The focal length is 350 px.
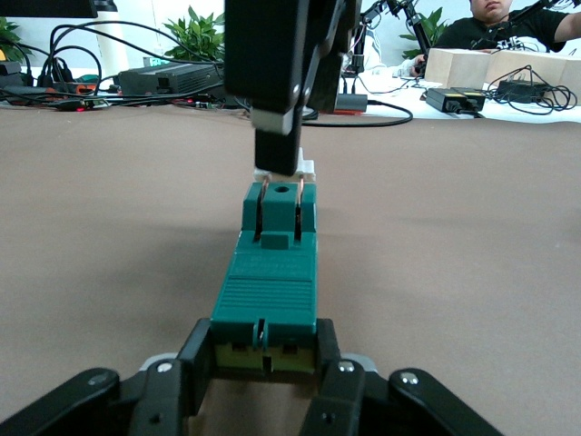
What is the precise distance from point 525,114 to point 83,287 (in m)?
0.74

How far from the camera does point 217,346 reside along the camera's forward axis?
14.7 centimetres

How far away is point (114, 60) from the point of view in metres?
0.89

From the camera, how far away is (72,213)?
0.28 meters

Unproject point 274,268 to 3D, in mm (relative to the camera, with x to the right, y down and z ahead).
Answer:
(-9, 22, 169)

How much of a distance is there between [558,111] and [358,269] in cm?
70.5

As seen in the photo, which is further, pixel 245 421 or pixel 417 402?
pixel 245 421

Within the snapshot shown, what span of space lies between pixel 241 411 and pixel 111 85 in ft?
3.07

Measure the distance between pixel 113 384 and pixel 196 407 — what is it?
0.110 ft

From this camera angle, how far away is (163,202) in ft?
0.99

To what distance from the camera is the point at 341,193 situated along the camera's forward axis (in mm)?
321

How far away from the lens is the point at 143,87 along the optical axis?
685 millimetres

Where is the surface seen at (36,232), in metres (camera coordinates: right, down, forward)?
(-0.188, 0.007, 0.256)

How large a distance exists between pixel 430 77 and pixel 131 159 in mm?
907

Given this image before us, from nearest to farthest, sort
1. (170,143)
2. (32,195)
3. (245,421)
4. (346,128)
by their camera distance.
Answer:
(245,421)
(32,195)
(170,143)
(346,128)

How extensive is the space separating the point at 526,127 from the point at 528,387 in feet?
1.75

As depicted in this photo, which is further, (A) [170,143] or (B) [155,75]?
(B) [155,75]

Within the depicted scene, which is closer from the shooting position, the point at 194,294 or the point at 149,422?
the point at 149,422

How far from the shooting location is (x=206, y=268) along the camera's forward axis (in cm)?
22.0

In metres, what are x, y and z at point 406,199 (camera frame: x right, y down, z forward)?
(0.101, -0.020, 0.313)

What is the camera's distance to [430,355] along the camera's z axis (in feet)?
0.53

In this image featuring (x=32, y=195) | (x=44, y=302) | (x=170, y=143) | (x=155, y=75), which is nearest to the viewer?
(x=44, y=302)

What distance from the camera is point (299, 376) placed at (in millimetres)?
152
